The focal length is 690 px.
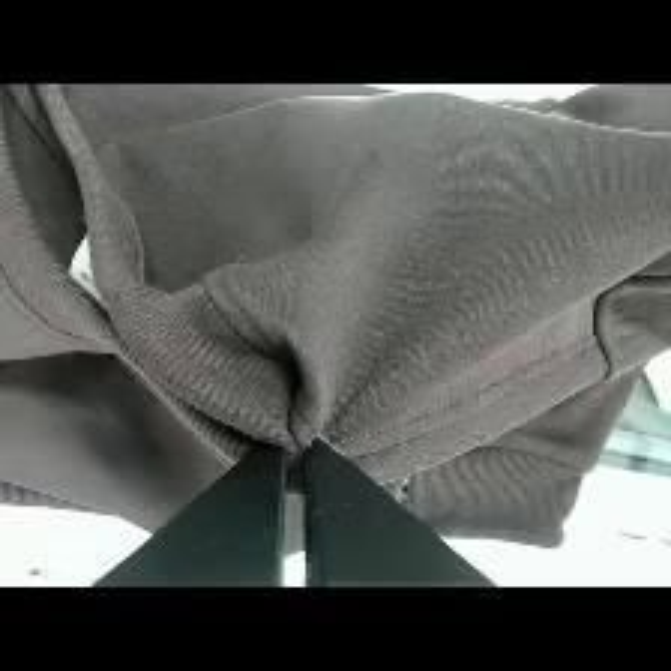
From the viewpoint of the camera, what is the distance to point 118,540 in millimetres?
405

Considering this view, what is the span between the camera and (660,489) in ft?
1.369

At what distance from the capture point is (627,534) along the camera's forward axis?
0.423 meters

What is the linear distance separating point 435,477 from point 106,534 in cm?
19.6

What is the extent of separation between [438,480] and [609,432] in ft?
0.331

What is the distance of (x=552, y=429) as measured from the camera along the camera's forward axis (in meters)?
0.391

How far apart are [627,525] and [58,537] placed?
343 millimetres

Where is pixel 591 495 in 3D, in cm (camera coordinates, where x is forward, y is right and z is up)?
(41.5, 18.2, -7.5)

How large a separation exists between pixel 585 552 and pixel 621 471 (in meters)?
0.056

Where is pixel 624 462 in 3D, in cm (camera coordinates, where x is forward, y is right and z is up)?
(41.2, 20.0, -5.4)

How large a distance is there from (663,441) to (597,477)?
44mm

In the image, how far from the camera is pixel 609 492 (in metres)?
0.416

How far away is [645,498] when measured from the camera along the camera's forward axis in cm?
41.8

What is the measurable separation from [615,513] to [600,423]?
0.066 m

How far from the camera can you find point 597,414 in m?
0.393

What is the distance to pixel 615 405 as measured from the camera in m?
0.393

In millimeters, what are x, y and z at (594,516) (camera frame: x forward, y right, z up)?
(419, 185, -88)

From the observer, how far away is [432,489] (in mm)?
399
